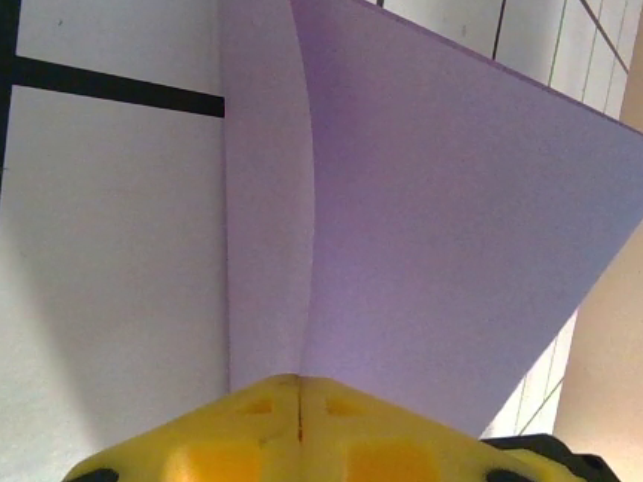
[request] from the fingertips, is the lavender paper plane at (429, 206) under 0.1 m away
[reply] Yes.
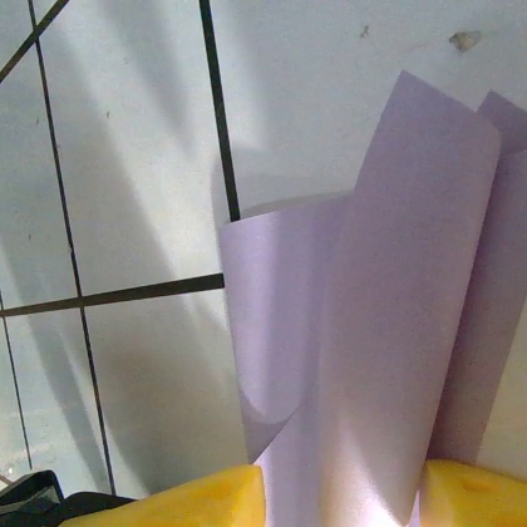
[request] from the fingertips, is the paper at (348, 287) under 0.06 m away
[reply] Yes.
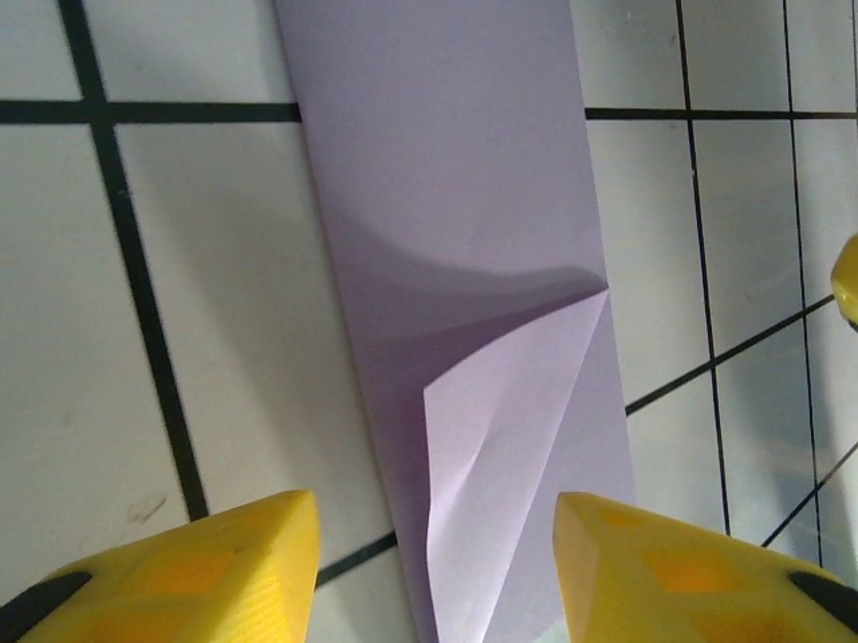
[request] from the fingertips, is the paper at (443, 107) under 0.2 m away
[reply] Yes.
